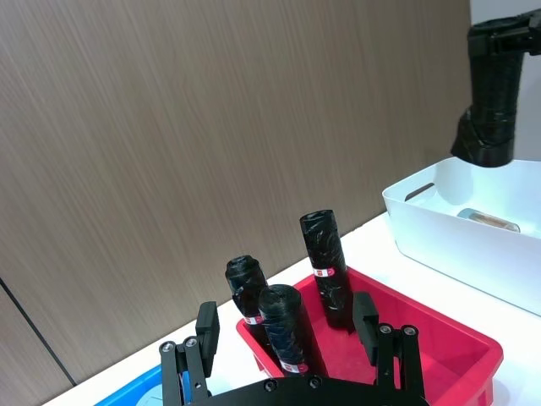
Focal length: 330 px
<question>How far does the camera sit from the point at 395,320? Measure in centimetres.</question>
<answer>roughly 40.6 cm</answer>
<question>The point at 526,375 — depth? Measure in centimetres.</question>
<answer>roughly 33.9 cm</answer>
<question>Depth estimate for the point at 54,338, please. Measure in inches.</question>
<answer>roughly 19.0 in</answer>
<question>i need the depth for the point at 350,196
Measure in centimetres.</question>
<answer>roughly 69.5 cm</answer>
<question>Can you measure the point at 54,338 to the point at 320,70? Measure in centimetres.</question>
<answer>roughly 61.1 cm</answer>
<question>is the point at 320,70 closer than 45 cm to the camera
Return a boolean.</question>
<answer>false</answer>
